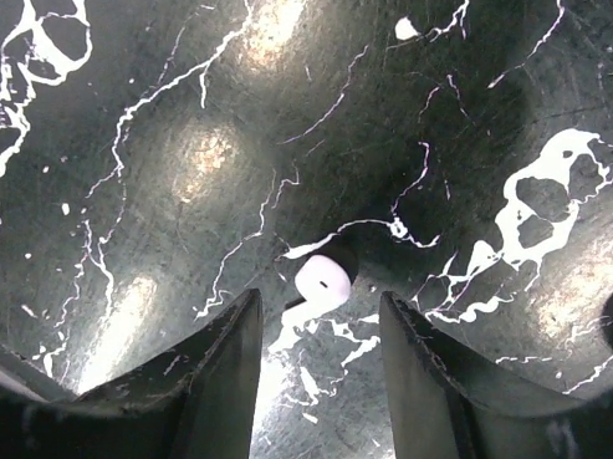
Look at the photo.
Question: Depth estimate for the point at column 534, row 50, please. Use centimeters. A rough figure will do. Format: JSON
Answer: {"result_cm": 13}

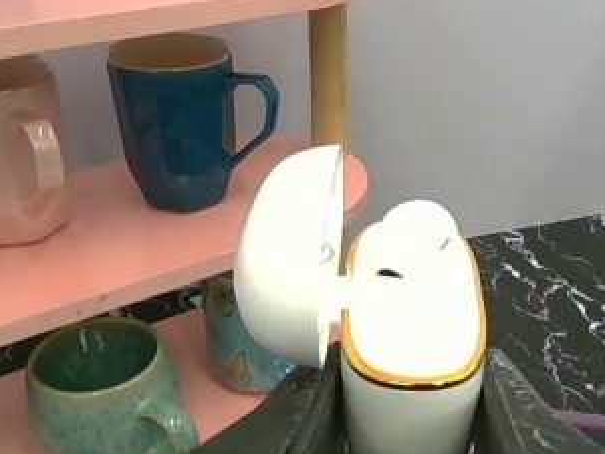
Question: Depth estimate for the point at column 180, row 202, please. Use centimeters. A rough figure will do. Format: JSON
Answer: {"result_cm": 58}

